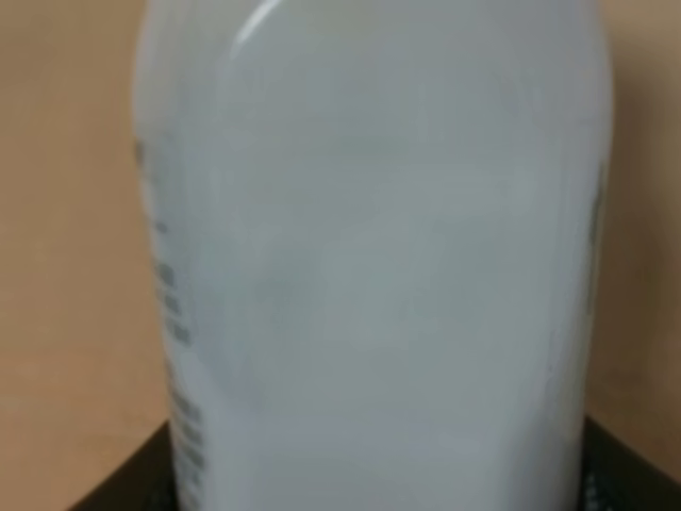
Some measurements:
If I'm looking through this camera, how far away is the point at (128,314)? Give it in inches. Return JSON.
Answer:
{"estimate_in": 7.4}
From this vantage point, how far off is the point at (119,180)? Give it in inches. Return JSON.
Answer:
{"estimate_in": 7.4}
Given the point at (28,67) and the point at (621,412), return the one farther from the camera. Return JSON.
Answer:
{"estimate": "point at (28,67)"}
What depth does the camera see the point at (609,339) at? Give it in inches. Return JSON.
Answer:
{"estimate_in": 7.3}
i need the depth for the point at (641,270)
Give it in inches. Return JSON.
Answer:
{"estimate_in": 7.3}
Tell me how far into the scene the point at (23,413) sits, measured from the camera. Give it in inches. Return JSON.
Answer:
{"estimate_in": 7.5}
